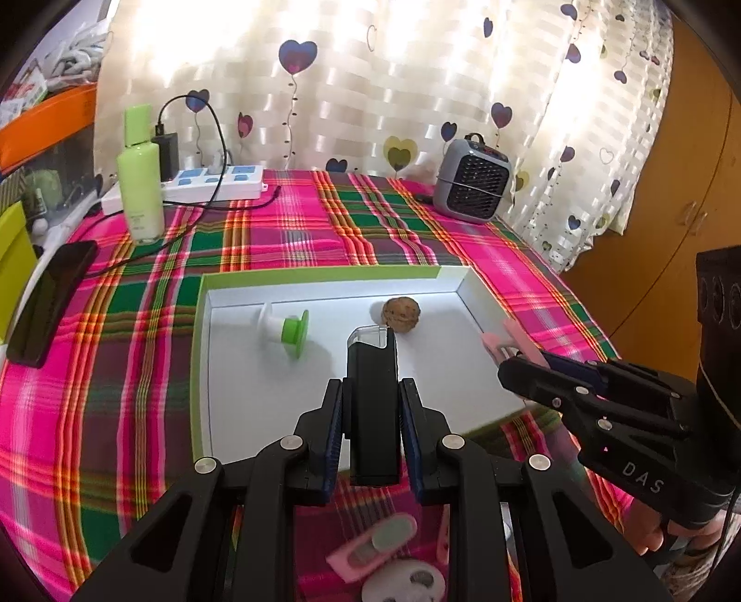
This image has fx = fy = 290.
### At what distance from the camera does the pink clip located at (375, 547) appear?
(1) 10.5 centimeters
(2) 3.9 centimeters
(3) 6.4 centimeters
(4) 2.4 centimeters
(1)

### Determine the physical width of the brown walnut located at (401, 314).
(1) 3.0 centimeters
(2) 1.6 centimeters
(1)

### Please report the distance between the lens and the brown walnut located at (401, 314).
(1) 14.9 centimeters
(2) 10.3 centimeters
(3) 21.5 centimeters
(3)

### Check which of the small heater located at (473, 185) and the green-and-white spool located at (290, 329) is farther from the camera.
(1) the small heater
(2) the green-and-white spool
(1)

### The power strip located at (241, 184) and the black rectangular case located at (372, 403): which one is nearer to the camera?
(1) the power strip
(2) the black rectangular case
(2)

